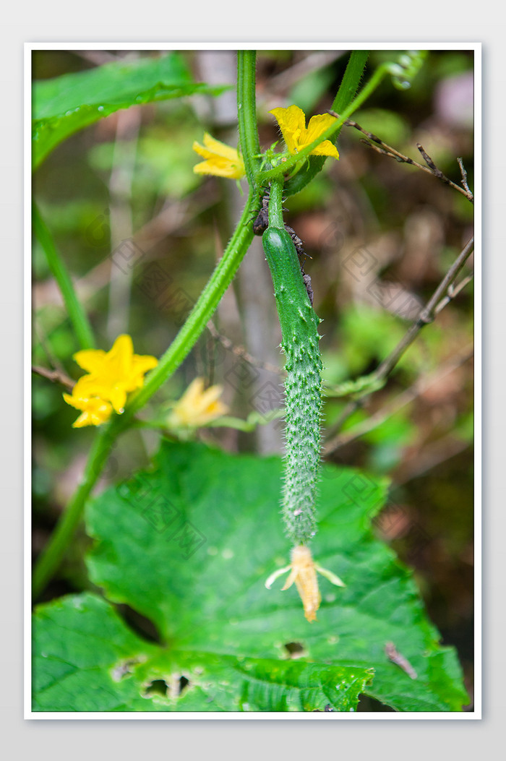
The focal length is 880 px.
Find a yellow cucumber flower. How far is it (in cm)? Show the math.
Pixel: (107, 381)
Edge pixels: (73, 426), (132, 344)
Size in the image = sqrt((132 - 73)^2 + (426 - 344)^2) = 101 px
Actual size: about 4.3 cm
Distance = focal length * actual size / size in the image = 880 * 4.3 / 101 = 37.5 cm
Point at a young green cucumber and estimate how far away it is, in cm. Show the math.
Pixel: (298, 384)
Edge pixels: (285, 229), (307, 542)
Size in the image = sqrt((307 - 285)^2 + (542 - 229)^2) = 314 px
Actual size: about 10.8 cm
Distance = focal length * actual size / size in the image = 880 * 10.8 / 314 = 30.3 cm
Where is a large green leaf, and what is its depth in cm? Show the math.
Pixel: (225, 598)
Edge pixels: (90, 503), (465, 691)
Size in the image = sqrt((465 - 90)^2 + (691 - 503)^2) = 419 px
Actual size: about 19.3 cm
Distance = focal length * actual size / size in the image = 880 * 19.3 / 419 = 40.5 cm
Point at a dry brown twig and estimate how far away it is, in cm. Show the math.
Pixel: (412, 333)
Edge pixels: (327, 452), (473, 238)
Size in the image = sqrt((473 - 327)^2 + (452 - 238)^2) = 259 px
Actual size: about 11.6 cm
Distance = focal length * actual size / size in the image = 880 * 11.6 / 259 = 39.4 cm
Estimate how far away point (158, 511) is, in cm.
42.2
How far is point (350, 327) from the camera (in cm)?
60.1
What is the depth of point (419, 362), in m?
0.588
